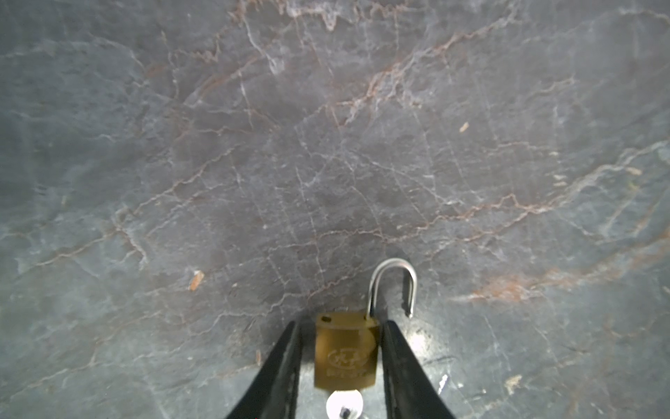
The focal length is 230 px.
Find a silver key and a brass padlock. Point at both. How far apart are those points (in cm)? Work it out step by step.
Silver key: pixel (344, 404), depth ≈ 9.9 cm
Brass padlock: pixel (344, 350), depth ≈ 8.6 cm
Offset across the image ≈ 2.9 cm
Depth offset = 9.9 - 8.6 = 1.3 cm
Total distance = √(offset across the image² + depth offset²) = √(2.9² + 1.3²) = 3.2 cm
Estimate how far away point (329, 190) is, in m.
0.093
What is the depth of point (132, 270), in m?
0.094
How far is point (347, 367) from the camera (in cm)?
8.6
